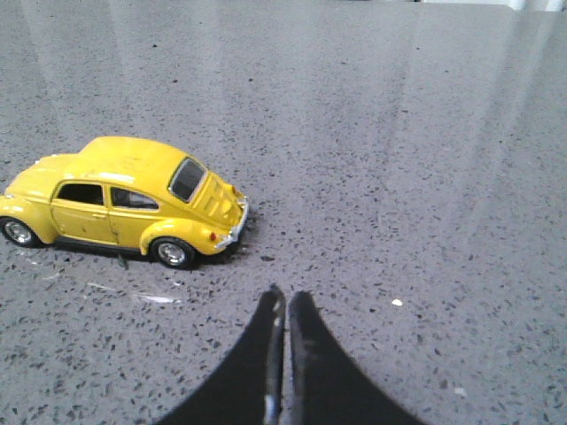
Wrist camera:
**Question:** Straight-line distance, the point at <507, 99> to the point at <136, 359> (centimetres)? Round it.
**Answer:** 32

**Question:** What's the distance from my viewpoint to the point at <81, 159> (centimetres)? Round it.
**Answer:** 18

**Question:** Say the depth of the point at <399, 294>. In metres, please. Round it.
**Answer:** 0.18

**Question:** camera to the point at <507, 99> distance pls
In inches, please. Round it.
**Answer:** 13

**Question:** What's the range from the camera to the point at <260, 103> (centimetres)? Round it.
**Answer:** 32

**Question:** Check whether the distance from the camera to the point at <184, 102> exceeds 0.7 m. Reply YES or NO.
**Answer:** NO

